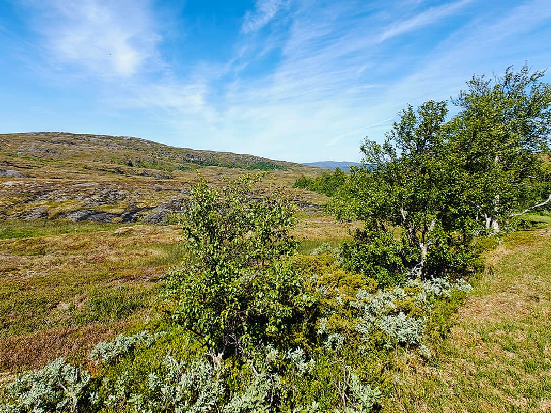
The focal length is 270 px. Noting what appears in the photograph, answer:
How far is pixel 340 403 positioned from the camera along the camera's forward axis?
941 centimetres

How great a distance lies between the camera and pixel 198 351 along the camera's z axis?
43.4 ft

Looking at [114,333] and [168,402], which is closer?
[168,402]

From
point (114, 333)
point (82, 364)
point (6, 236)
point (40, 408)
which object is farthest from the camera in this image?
point (6, 236)

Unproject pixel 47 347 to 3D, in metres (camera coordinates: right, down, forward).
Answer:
(-12.19, 7.52, 14.07)

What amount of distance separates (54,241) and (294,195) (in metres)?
44.7

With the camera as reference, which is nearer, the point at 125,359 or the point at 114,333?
the point at 125,359

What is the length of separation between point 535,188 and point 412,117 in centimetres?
2303

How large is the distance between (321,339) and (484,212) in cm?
2345

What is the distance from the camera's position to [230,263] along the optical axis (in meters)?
10.4

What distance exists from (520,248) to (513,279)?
9043mm

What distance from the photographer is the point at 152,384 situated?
10.0 m

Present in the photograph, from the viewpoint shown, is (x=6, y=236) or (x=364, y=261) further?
(x=6, y=236)

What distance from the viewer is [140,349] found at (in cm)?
1370

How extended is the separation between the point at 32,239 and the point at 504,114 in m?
66.0

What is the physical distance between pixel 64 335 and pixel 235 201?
1378 centimetres

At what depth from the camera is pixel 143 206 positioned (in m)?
77.6

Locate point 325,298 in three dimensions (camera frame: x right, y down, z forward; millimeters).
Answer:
(3046, 5746, 16724)

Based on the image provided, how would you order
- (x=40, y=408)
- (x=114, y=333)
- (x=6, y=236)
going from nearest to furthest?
1. (x=40, y=408)
2. (x=114, y=333)
3. (x=6, y=236)

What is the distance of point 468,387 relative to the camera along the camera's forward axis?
9.58m

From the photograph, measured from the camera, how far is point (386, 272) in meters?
20.3

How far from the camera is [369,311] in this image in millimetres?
14973

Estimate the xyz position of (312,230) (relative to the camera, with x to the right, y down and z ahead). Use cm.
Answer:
(783, 527, 5830)
